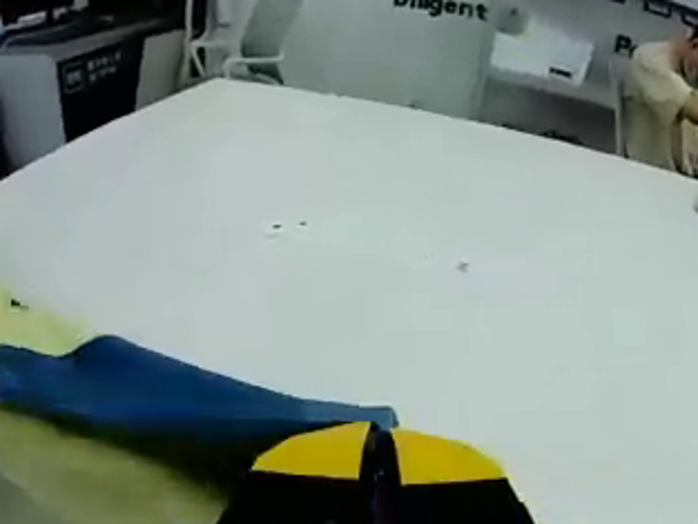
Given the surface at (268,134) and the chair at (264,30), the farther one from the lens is the chair at (264,30).
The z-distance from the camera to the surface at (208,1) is two hundred twenty-three centimetres.
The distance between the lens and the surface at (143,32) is two hundred ten centimetres.
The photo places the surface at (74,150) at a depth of seventy-one centimetres.
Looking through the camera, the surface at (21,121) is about one hundred eighty-seven centimetres away.
